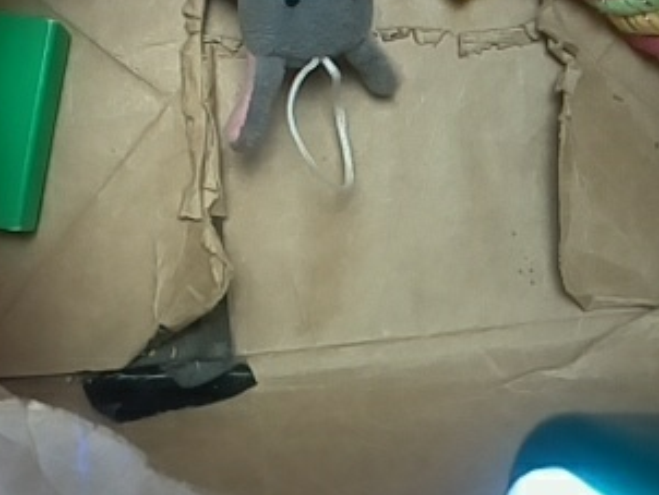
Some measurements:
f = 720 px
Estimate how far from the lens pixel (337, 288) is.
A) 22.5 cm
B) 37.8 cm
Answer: A
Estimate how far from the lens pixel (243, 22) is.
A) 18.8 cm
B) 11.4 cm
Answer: A
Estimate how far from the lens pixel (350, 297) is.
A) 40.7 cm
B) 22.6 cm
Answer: B
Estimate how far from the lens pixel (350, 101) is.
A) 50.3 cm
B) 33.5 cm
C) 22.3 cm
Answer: C
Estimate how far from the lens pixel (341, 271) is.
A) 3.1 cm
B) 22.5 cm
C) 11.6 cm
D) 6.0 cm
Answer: B
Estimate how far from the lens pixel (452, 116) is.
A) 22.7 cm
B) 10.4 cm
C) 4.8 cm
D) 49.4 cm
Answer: A
